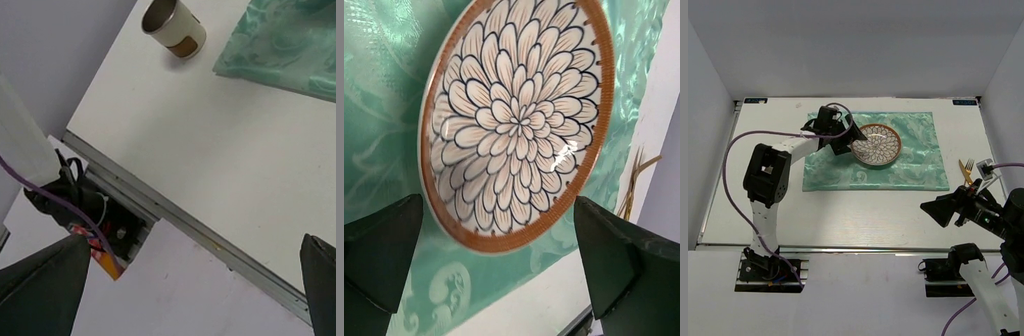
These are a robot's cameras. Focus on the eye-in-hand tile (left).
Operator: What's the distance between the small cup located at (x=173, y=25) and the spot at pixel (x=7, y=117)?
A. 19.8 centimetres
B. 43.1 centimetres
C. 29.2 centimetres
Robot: C
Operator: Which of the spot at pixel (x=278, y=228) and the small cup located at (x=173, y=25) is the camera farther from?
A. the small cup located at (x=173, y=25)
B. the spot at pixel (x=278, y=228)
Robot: A
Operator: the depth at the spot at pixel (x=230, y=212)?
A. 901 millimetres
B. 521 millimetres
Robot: B
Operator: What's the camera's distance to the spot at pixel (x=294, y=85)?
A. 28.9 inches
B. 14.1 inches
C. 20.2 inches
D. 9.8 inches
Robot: C
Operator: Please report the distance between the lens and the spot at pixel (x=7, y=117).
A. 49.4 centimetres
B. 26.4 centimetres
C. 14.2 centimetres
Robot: A
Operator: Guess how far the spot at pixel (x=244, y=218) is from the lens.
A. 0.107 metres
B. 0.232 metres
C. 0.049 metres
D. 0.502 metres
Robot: D
